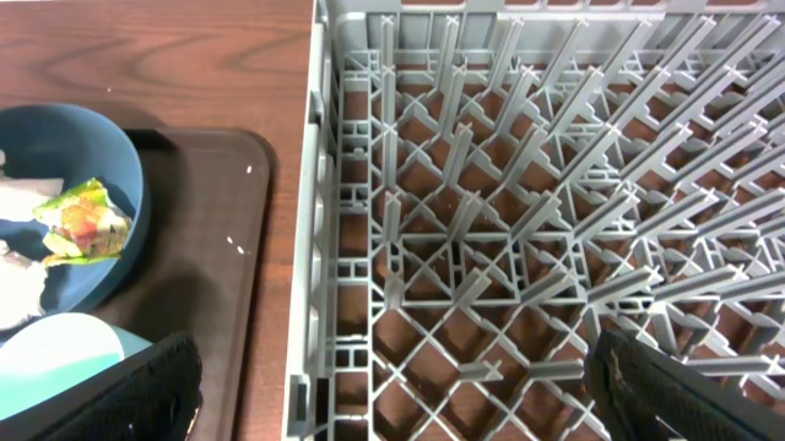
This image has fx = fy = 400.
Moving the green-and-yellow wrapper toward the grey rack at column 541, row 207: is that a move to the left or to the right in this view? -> Right.
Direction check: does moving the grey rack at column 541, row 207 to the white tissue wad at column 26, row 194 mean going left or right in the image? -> Left.
